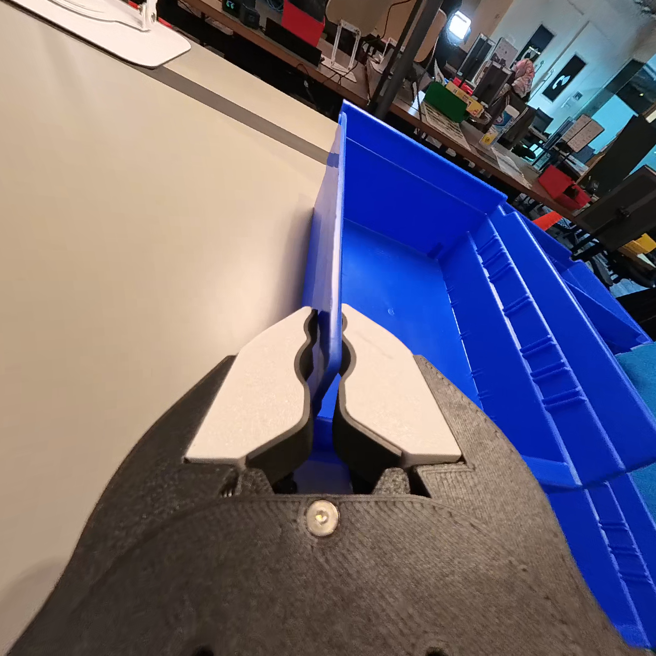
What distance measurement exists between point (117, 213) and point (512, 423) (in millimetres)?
355

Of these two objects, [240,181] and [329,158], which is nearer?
[329,158]

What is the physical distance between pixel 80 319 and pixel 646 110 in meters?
8.21

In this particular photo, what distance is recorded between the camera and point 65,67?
273 millimetres

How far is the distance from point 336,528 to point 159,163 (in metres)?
0.32

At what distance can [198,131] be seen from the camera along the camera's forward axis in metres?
0.31

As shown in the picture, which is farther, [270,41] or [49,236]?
[270,41]

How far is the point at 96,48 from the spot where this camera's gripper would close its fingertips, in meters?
0.44

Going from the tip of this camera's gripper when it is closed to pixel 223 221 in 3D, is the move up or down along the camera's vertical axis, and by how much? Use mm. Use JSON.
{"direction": "up", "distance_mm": 88}

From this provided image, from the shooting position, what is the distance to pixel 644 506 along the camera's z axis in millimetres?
315

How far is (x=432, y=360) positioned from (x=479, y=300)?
9.2 cm

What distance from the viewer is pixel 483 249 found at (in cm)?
31.7

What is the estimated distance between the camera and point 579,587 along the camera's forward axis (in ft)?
0.15

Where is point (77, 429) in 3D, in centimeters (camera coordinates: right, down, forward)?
(-12.1, 4.9, 13.3)

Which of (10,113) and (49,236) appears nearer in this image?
(49,236)

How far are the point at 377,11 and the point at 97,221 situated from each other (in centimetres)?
186.1

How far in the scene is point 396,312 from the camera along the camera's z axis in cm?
28.2

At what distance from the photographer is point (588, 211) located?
1361mm

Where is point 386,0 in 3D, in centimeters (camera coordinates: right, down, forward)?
(27.2, -152.1, 127.7)

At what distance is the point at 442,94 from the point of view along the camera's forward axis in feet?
5.43

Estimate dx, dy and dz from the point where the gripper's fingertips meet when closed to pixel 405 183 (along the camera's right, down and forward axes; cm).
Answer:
(8.7, -15.3, 16.4)

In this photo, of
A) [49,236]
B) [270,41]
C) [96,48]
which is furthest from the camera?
[270,41]

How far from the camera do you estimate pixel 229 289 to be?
214 mm

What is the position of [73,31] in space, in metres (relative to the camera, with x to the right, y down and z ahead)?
(-0.283, -0.329, 0.306)

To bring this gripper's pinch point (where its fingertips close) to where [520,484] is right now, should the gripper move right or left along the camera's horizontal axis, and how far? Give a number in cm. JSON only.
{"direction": "right", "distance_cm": 4.2}

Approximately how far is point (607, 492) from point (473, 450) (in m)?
0.45

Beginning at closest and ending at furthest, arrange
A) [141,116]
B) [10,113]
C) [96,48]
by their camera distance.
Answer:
[10,113] < [141,116] < [96,48]
